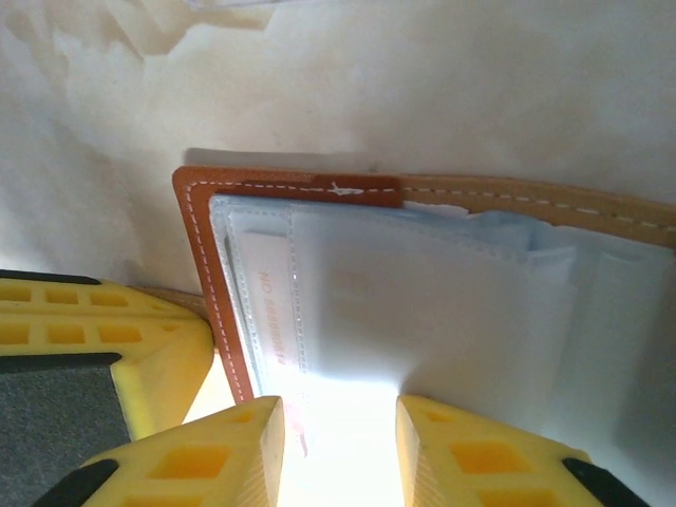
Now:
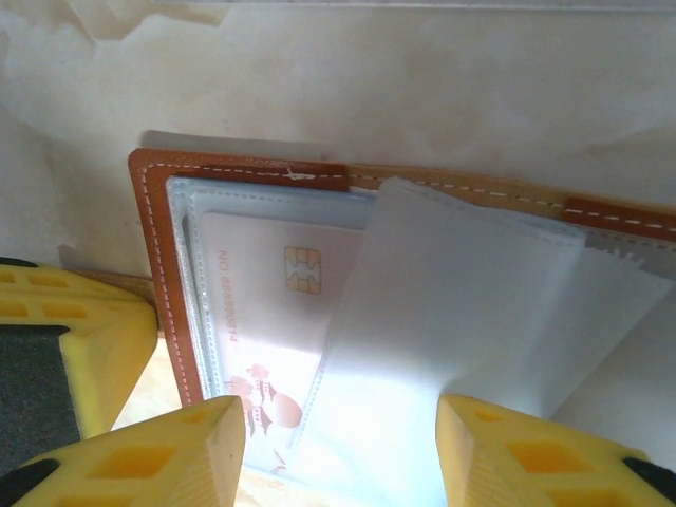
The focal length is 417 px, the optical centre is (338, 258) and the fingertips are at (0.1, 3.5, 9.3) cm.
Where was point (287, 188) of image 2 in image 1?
[333, 204]
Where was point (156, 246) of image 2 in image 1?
[205, 265]
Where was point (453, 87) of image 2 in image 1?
[545, 82]
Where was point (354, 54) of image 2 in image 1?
[419, 50]
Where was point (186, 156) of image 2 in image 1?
[227, 173]
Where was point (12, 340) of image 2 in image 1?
[65, 371]
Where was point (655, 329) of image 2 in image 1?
out of view
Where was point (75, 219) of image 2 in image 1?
[136, 234]
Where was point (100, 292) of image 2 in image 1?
[157, 309]
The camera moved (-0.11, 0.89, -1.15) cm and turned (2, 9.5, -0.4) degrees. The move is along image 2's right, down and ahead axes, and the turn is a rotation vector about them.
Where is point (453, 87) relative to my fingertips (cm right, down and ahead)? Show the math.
Match in image 1: (545, 82)
Lens distortion: small
With the camera's turn undone = (545, 82) rotated by (-2, -9.5, 0.4) degrees = (464, 111)
Parallax in y = 111 − 87 = 24 px
Pixels from centre = 111 − 258 = -147 px
Depth = (focal length × move down − pixels from centre × move ahead) ÷ parallax = (417 × 0.89 − (-147) × (-1.15)) ÷ 24 = (371.13 − 169.05) ÷ 24 = 202.08 ÷ 24 = 8.4 cm
Right of the camera = (x − centre x) × depth ÷ focal length = (453 − 338) × 8.4 ÷ 417 = 2.3 cm
Down from the camera = (y − centre y) × depth ÷ focal length = (87 − 258) × 8.4 ÷ 417 = -3.4 cm
From the fingertips = (right, down, depth) − fingertips = (2.3, -3.4, 8.4) − (0.1, 3.5, 9.3) = (2.2, -6.9, -0.9) cm
Is that point where the fingertips would close? no
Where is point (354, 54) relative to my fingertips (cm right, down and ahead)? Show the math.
Match in image 1: (419, 50)
Lens distortion: small
With the camera's turn undone = (419, 50) rotated by (-2, -9.5, 0.4) degrees = (349, 72)
Parallax in y = 72 − 54 = 18 px
Pixels from centre = 72 − 258 = -186 px
Depth = (focal length × move down − pixels from centre × move ahead) ÷ parallax = (417 × 0.89 − (-186) × (-1.15)) ÷ 18 = (371.13 − 213.9) ÷ 18 = 157.23 ÷ 18 = 8.7 cm
Right of the camera = (x − centre x) × depth ÷ focal length = (354 − 338) × 8.7 ÷ 417 = 0.3 cm
Down from the camera = (y − centre y) × depth ÷ focal length = (54 − 258) × 8.7 ÷ 417 = -4.3 cm
From the fingertips = (right, down, depth) − fingertips = (0.3, -4.3, 8.7) − (0.1, 3.5, 9.3) = (0.2, -7.8, -0.6) cm
Is that point where the fingertips would close? no
